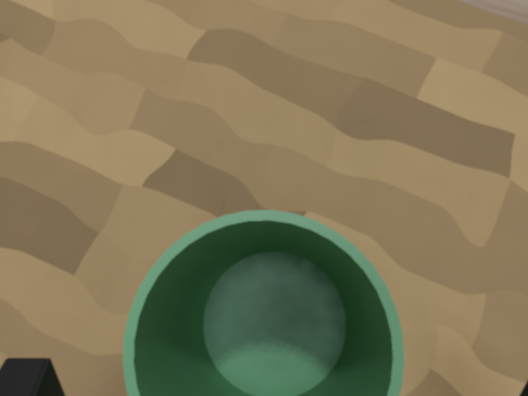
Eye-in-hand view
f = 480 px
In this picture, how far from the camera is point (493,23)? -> ~26.4 centimetres
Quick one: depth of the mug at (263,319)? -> ~23.6 centimetres
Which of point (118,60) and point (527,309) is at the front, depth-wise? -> point (527,309)
